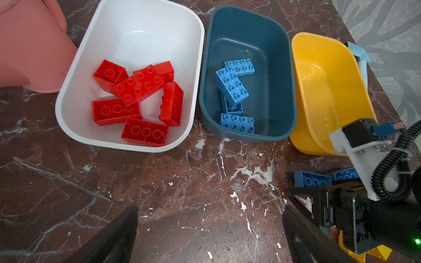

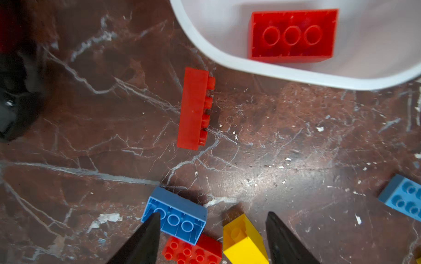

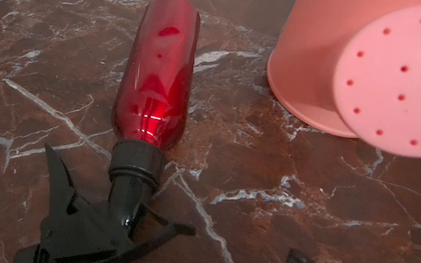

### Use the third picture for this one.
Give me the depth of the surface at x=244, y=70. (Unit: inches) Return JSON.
{"estimate_in": 10.1}

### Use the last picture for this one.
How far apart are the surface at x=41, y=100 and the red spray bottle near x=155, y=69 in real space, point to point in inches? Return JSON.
{"estimate_in": 3.8}

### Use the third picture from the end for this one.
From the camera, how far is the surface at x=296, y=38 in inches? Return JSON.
{"estimate_in": 11.8}

